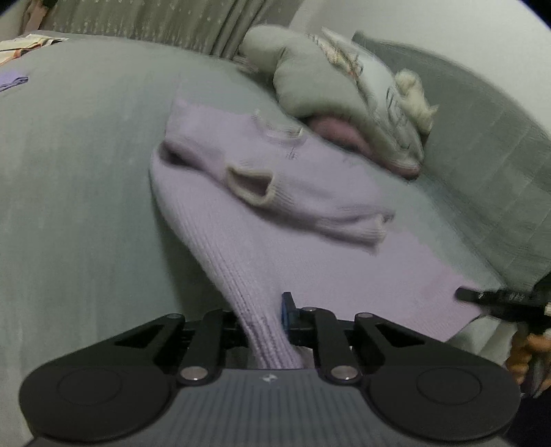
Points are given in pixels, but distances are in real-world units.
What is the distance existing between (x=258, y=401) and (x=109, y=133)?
0.368 meters

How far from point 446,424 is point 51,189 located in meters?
0.307

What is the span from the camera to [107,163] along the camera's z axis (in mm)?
244

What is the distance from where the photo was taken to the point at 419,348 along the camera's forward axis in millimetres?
65

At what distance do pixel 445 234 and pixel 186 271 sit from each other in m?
0.762

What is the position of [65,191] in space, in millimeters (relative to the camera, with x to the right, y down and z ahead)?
(-201, -47, 191)

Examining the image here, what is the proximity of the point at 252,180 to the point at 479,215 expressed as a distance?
0.901m

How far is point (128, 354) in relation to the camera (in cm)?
6.3

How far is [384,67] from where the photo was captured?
0.820 meters

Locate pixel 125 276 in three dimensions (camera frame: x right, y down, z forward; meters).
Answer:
(-0.111, 0.029, 0.174)

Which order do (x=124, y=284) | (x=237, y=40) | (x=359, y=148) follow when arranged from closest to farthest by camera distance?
1. (x=124, y=284)
2. (x=359, y=148)
3. (x=237, y=40)

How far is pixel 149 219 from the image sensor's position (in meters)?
0.223

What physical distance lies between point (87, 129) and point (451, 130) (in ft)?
3.898

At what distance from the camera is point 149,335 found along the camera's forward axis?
8.3 centimetres

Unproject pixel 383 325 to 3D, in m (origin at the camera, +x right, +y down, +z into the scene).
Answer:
(0.044, 0.034, 0.089)

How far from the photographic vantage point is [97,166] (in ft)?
0.765

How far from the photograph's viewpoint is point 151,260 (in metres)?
0.195

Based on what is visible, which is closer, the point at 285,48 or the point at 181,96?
the point at 181,96

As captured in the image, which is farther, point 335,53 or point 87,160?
point 335,53

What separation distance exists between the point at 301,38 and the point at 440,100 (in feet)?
2.189

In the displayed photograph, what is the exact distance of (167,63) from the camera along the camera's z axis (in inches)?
27.58

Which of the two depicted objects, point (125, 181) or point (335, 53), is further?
point (335, 53)

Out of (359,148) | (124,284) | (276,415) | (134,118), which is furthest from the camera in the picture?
(359,148)
